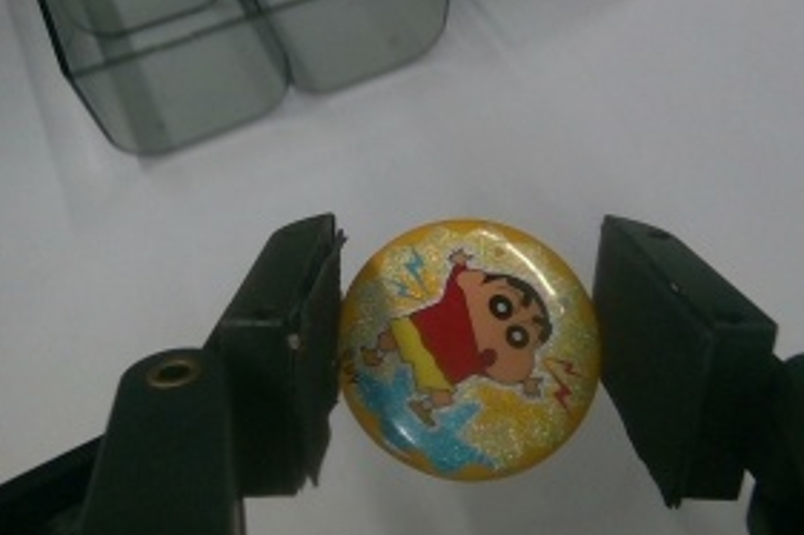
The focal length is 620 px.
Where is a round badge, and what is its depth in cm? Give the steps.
Position in the image: (467, 321)
Edge pixels: (470, 221), (470, 479)
Size in pixels = 479 − 221 = 258 px
True size ≈ 3.6 cm
Depth = focal length × true size / size in pixels = 620 × 3.6 / 258 = 8.7 cm
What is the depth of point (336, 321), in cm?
9.0
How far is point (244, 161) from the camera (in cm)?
21.0
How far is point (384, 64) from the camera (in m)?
0.226
